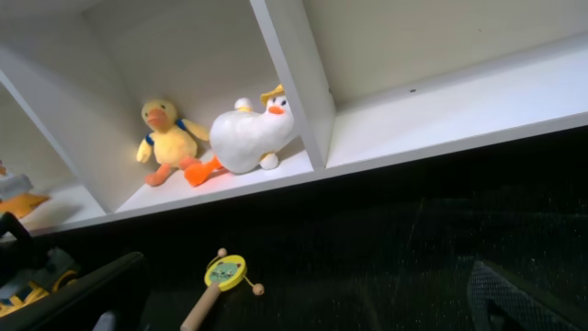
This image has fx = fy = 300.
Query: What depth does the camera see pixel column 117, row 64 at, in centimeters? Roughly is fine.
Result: 49 centimeters
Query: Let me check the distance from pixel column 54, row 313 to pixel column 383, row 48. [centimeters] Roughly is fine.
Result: 47 centimeters
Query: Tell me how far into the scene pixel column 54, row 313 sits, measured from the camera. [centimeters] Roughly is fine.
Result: 7 centimeters
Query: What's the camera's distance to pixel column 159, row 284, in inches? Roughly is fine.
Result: 16 inches
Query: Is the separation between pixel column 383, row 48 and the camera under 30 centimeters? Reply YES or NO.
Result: NO
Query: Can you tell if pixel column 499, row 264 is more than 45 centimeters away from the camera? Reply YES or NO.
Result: NO
